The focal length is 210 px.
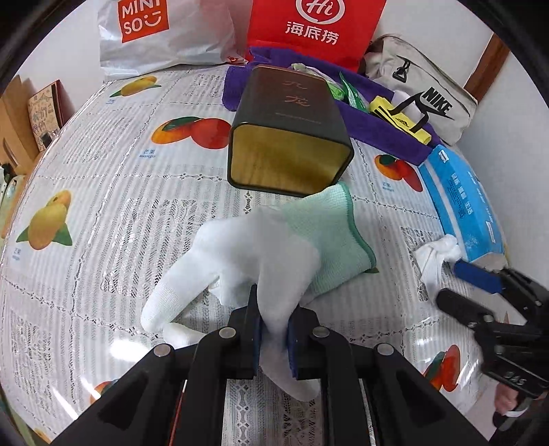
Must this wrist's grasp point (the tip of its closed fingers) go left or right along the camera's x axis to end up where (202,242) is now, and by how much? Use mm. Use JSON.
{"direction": "left", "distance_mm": 35}

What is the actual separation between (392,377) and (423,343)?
0.427 feet

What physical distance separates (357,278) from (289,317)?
0.078 meters

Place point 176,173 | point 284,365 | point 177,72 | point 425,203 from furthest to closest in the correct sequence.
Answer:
point 177,72 > point 425,203 > point 176,173 > point 284,365

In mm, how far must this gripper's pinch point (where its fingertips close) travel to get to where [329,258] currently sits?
44

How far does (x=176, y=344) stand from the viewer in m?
0.098

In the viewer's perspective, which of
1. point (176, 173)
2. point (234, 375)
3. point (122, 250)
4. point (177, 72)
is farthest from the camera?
point (177, 72)

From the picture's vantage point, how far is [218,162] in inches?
6.60

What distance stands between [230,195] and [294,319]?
105mm

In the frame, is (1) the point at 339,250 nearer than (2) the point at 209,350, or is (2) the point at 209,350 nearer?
(2) the point at 209,350

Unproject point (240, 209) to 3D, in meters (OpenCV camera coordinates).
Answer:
(-0.023, -0.021, 0.152)

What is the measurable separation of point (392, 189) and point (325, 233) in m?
0.132

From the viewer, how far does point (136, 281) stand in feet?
0.373

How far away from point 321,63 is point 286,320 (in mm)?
425

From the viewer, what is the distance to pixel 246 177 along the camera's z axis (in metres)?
0.150

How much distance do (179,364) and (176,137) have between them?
7.52 inches

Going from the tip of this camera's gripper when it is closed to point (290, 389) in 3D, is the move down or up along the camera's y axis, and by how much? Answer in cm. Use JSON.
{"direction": "down", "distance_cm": 5.2}

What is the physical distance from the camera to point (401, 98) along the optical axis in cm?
27.3

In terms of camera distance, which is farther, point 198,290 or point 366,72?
point 366,72

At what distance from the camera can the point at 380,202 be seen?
187mm

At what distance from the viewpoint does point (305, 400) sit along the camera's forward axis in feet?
0.324

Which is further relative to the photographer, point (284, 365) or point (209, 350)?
point (284, 365)

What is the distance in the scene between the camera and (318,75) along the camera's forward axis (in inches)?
9.05

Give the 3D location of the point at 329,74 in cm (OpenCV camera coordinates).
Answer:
(11.2, -31.3, 30.3)

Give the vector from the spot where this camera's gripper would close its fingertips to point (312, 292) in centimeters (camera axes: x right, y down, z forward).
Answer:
(2.7, 0.0, 0.1)

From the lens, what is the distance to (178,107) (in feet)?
0.642

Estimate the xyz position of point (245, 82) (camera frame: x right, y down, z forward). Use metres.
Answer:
(-0.027, -0.164, 0.176)
